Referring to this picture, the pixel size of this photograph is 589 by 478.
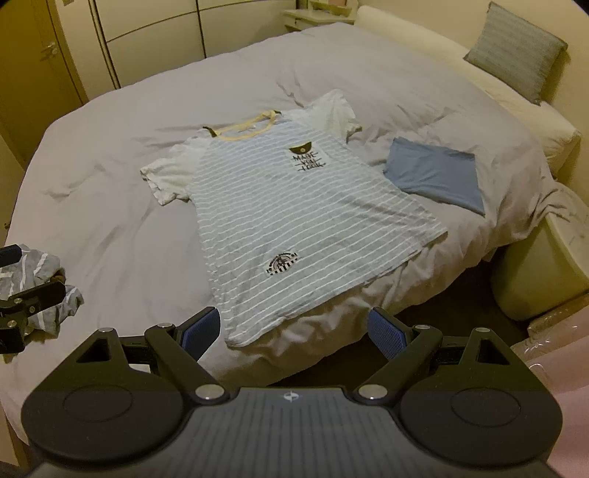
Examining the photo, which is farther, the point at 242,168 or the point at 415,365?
the point at 242,168

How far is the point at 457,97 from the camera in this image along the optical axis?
31.91 inches

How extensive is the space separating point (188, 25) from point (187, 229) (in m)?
2.087

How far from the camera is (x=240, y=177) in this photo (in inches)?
26.59

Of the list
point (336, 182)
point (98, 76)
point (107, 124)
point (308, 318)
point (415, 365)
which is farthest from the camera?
point (98, 76)

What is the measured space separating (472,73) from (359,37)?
607mm

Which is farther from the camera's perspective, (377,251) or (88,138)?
(88,138)

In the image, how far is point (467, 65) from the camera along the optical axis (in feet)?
2.835

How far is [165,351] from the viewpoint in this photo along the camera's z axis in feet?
0.242

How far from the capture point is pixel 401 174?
0.657 metres

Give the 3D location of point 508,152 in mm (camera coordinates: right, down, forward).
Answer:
(728, -332, 657)

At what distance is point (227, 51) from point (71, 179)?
192.0 centimetres

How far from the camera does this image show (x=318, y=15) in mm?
1513

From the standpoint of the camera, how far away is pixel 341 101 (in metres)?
0.770

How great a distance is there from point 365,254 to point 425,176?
1.028 feet

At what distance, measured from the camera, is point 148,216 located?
0.622m

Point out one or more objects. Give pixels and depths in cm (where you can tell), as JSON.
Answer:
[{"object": "striped shirt", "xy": [295, 206], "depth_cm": 60.6}, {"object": "crumpled garment", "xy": [44, 267]}]

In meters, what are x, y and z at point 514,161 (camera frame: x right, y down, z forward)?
(0.742, -0.297, 0.652)
